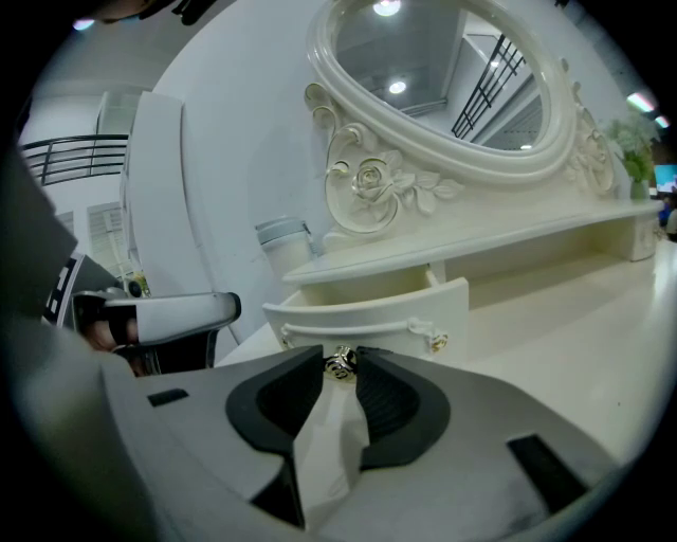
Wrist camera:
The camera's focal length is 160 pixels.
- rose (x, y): column 371, row 180
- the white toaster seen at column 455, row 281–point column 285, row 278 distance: No white toaster visible.
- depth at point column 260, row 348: 9 inches.
